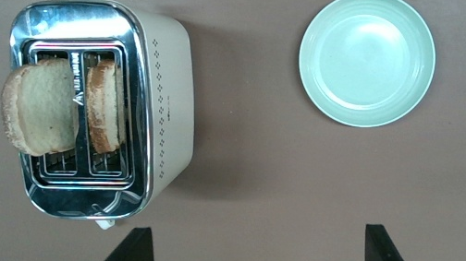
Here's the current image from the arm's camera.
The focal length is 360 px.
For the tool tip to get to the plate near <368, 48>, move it 13.7 cm to the right, 10.5 cm up and 38.7 cm forward.
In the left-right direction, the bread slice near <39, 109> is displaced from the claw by 24.7 cm to the left.
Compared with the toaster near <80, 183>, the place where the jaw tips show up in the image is lower.
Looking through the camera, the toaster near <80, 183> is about 40.3 cm away.
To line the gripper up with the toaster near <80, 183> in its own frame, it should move 22.1 cm to the left and 5.4 cm down.
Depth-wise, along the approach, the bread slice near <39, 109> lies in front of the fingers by 21.1 cm.
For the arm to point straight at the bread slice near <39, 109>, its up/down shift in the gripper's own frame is 3.3 cm up.
